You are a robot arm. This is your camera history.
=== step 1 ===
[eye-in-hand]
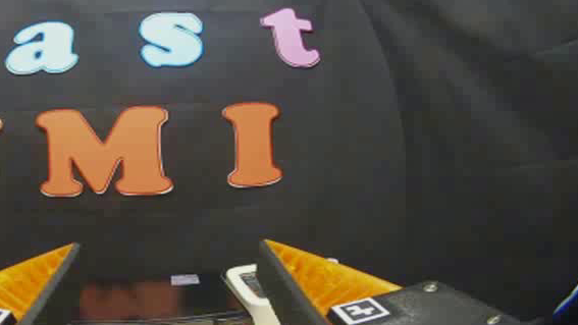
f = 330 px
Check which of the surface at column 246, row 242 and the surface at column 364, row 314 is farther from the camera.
The surface at column 246, row 242.
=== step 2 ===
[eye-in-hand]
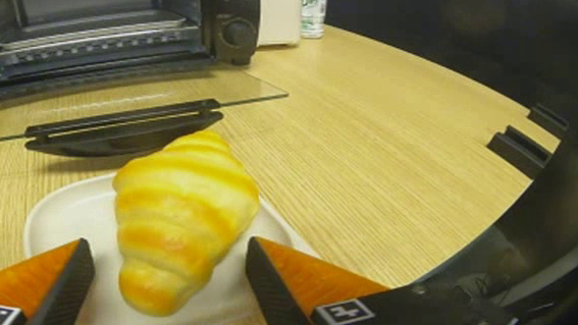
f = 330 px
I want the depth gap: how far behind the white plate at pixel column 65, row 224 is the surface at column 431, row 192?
0.106 metres.
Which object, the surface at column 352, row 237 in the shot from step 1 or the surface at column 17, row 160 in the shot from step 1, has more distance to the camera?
The surface at column 352, row 237 in the shot from step 1.
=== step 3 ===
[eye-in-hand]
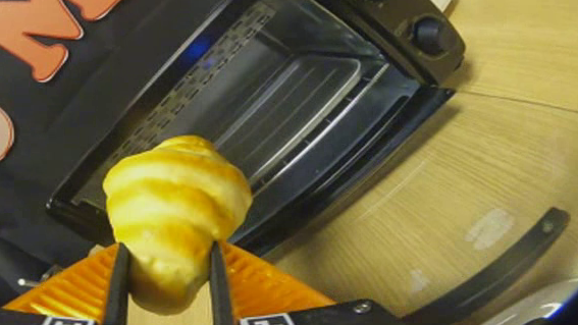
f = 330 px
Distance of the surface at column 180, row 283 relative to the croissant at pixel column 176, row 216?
0.033 metres.
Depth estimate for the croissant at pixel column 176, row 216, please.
0.132 metres.
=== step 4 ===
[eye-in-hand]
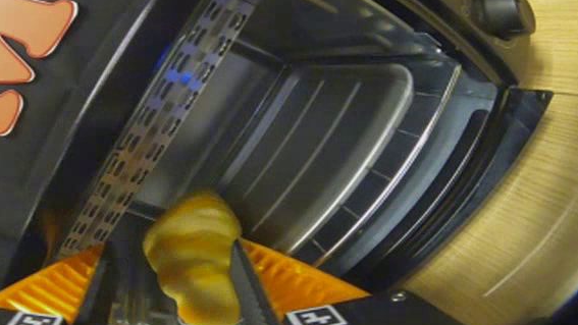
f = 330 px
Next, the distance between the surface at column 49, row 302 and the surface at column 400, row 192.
0.166 metres.
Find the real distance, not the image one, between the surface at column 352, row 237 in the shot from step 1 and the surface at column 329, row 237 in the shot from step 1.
0.085 metres.
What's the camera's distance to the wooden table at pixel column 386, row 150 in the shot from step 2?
0.307 metres.
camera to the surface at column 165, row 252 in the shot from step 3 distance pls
0.121 metres.
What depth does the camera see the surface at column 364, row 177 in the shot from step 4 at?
0.189 metres.
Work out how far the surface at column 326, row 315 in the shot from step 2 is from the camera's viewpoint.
0.083 metres.
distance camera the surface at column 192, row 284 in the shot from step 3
0.123 metres.
